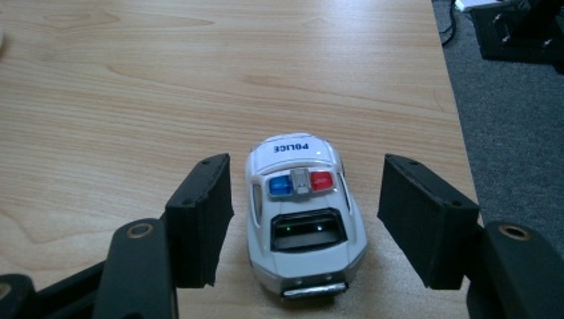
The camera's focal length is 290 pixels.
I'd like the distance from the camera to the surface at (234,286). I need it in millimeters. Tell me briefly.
I'd estimate 112 millimeters.
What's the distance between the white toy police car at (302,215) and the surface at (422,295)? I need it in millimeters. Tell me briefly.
Straight line: 56 millimeters.
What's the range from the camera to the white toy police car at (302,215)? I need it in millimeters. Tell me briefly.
It's about 98 millimeters away.
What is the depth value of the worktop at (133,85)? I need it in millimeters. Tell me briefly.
Close to 174 millimeters.
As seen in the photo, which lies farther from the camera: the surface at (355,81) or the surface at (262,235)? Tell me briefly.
The surface at (355,81) is further away.
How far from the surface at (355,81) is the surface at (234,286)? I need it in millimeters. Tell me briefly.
Around 125 millimeters.
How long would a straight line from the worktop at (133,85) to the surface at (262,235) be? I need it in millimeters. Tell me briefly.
My estimate is 135 millimeters.
